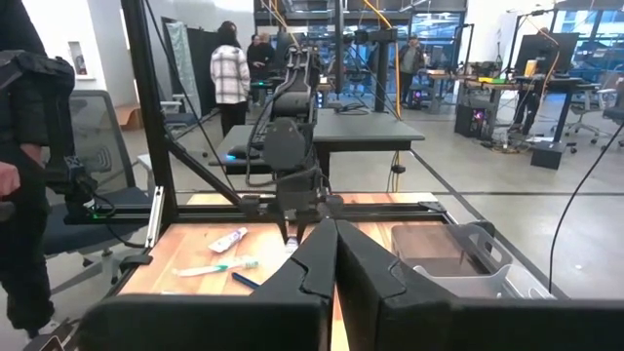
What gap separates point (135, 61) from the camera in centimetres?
67.9

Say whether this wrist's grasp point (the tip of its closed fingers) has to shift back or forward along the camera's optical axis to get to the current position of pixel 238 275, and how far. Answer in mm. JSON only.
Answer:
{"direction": "forward", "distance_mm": 522}

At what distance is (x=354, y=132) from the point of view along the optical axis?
46.84 inches

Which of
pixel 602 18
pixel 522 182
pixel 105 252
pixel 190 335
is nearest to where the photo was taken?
pixel 190 335

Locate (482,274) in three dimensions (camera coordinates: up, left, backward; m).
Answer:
(-0.196, -0.348, -0.631)

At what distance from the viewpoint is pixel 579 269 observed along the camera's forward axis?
6.477ft

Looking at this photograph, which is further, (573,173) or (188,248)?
(573,173)

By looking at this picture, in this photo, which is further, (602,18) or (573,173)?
(602,18)

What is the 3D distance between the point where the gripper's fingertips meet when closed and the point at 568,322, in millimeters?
76

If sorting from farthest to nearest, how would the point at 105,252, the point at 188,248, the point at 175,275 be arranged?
the point at 105,252, the point at 188,248, the point at 175,275

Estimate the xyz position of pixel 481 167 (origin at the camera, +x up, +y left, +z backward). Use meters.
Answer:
(0.116, -2.008, -3.666)

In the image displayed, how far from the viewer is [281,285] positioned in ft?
0.204

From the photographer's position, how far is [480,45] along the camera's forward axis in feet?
16.136

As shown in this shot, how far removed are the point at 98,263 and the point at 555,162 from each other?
14.741ft

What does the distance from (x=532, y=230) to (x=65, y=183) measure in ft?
9.373

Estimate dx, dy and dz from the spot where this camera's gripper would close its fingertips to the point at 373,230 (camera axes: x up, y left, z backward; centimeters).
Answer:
(-11.7, -15.3, -69.0)

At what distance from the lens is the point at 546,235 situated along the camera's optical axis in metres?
2.339

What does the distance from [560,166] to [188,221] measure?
4.347m

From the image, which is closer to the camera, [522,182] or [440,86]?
[522,182]

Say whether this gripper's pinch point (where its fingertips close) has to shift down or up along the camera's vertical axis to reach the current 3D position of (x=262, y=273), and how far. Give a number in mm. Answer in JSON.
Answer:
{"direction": "down", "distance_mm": 179}

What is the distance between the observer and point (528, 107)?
4090 millimetres

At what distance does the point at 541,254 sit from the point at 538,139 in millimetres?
2563

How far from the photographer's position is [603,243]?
2249 millimetres

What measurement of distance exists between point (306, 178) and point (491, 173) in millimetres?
3643

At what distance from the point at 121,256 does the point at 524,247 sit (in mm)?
2605

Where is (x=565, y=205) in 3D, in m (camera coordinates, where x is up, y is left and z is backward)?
(-0.252, -2.288, -2.791)

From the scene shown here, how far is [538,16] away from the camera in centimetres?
443.1
